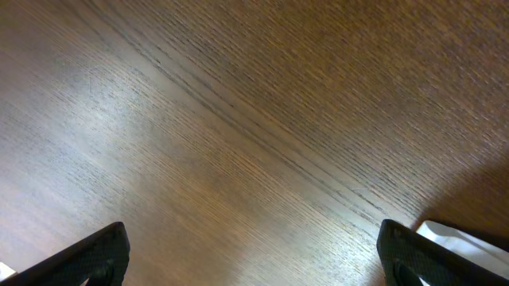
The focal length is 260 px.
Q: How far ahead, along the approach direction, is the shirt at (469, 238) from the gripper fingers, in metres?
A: About 0.042 m
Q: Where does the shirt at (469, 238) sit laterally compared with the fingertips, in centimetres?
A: 12.9 cm right
